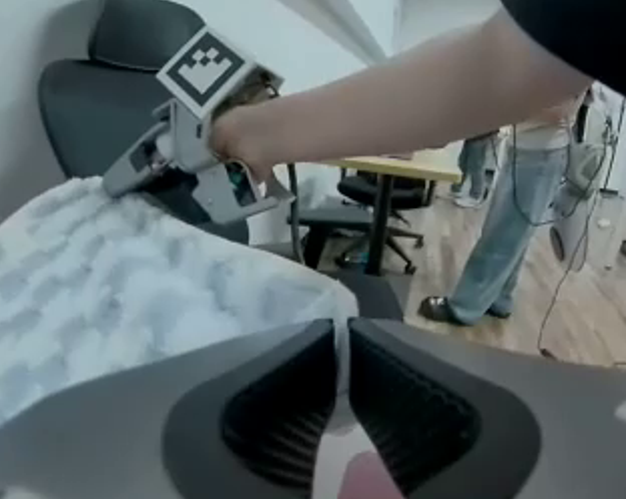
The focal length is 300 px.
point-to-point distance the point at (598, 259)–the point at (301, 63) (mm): 2628
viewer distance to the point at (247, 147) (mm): 233
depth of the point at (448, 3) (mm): 2836
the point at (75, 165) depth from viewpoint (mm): 317
